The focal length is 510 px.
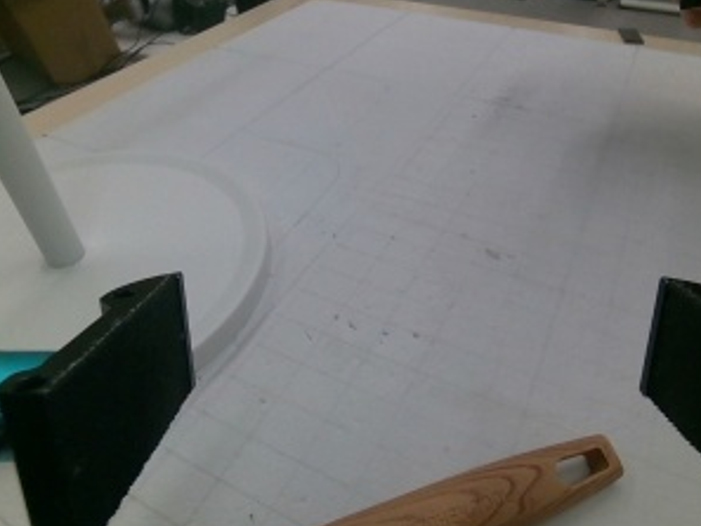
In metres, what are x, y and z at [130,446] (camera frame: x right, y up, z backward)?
(-0.032, -0.027, -0.076)

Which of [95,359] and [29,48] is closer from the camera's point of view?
[95,359]

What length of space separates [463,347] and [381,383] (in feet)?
0.140

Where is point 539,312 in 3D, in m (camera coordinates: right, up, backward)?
(0.092, -0.024, -0.247)

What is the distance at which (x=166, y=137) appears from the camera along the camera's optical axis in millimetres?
382

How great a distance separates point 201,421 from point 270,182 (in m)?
0.174

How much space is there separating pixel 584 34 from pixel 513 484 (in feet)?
1.774

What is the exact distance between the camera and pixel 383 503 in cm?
16.6

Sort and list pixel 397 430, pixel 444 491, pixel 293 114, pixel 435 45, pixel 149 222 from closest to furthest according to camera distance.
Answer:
pixel 444 491 < pixel 397 430 < pixel 149 222 < pixel 293 114 < pixel 435 45

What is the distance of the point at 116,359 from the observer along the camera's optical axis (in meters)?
0.073

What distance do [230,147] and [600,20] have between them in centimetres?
277.4

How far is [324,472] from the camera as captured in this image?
0.189 meters

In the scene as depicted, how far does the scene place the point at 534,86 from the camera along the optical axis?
0.444 metres

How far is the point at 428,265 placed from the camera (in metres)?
0.273

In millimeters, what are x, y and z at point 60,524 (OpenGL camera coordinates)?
(-35, -32, -62)

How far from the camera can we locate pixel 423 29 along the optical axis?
1.834 ft

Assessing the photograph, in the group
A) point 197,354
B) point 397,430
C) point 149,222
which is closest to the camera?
point 397,430

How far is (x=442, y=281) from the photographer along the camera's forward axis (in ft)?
0.866

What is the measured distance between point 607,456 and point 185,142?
12.94 inches

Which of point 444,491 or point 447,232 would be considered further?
point 447,232

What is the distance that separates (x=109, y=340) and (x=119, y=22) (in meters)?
2.693

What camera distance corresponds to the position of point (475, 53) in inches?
19.91

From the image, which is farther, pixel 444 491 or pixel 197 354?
pixel 197 354
